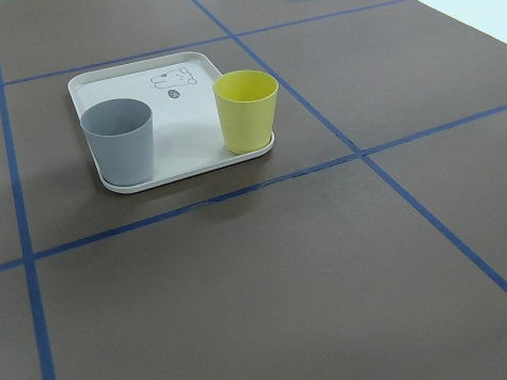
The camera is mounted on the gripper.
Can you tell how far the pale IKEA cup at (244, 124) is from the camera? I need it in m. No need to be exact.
0.58
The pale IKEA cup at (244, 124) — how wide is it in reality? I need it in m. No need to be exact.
0.07
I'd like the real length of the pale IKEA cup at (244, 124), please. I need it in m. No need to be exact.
0.10
